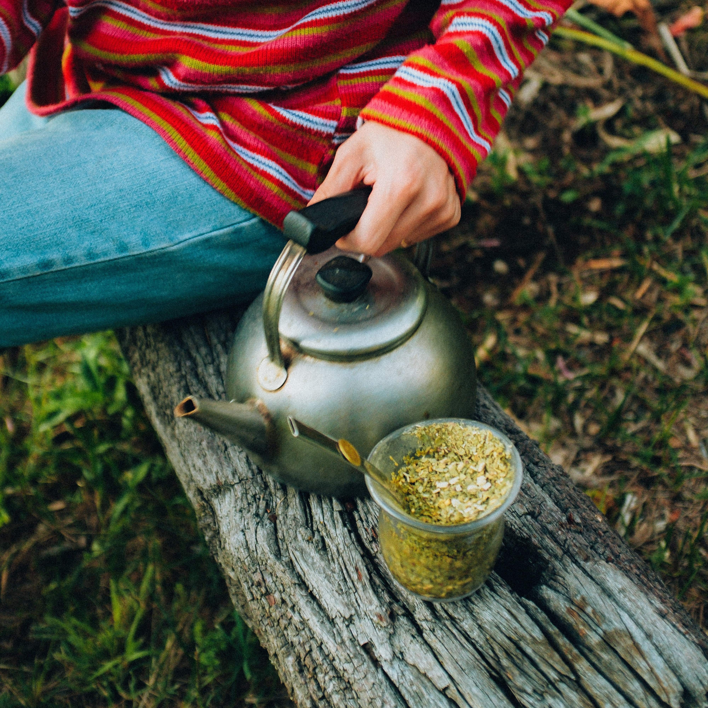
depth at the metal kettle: 22 in
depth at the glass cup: 21 in
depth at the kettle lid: 22 in
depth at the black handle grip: 20 in
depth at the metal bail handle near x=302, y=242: 20 in
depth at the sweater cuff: 22 in
